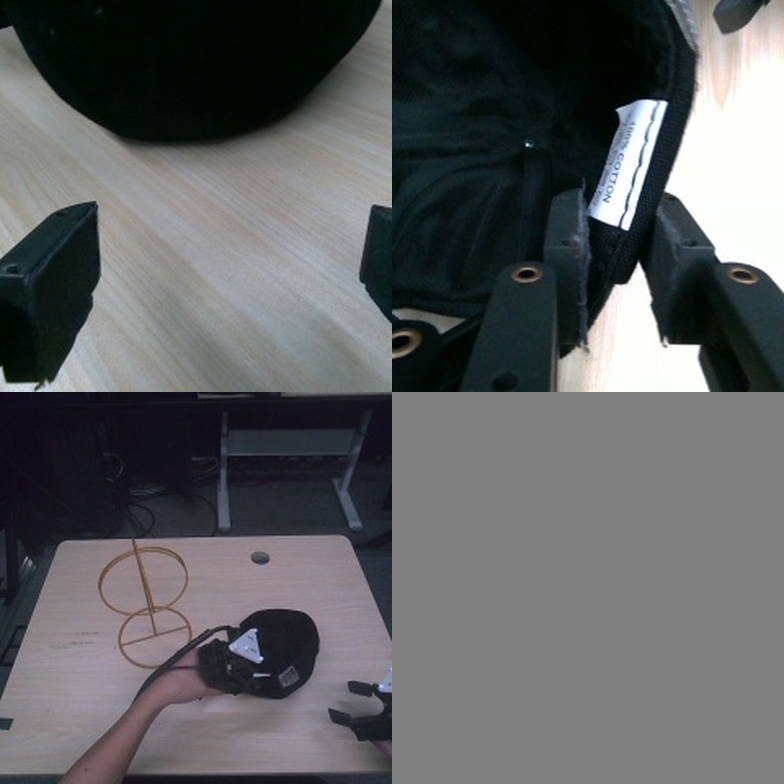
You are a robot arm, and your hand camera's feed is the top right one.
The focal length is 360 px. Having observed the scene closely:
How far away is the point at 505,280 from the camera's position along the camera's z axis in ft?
0.23

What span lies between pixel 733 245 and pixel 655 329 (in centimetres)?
6.0

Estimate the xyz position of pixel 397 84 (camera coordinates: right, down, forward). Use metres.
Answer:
(-0.099, -0.058, 0.182)

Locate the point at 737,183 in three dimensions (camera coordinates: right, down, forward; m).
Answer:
(0.083, -0.007, 0.199)

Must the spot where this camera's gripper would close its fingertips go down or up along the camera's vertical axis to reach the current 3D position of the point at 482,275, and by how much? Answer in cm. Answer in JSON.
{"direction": "down", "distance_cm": 3.1}

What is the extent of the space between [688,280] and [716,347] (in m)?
0.01

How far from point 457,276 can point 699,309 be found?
0.13 metres

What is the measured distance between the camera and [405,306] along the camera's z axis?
166mm

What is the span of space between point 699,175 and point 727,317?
14.6 cm

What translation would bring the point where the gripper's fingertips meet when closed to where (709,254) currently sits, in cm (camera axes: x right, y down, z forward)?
(1.9, 0.5, -3.7)

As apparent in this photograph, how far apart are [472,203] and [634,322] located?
0.10 metres

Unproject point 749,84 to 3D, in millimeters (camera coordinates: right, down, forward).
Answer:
(101, -70, 224)

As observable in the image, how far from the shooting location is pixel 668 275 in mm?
80

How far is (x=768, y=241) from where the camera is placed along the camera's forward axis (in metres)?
0.19

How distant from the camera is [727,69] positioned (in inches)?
8.97

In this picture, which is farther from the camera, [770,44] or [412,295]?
[770,44]

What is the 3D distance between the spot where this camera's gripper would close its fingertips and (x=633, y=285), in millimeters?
76

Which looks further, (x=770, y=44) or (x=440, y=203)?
(x=770, y=44)

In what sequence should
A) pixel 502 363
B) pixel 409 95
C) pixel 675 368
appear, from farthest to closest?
pixel 409 95 > pixel 675 368 > pixel 502 363

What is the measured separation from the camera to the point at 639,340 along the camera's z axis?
169mm

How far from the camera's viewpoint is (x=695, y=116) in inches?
8.45

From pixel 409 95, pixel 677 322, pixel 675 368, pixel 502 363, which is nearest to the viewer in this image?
pixel 502 363

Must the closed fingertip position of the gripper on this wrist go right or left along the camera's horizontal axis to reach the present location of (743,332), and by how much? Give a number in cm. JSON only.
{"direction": "right", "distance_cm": 1.7}

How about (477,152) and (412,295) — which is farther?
(477,152)

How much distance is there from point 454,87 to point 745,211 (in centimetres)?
17.0

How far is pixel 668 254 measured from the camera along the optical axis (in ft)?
0.27

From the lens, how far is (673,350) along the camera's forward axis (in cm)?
16.7
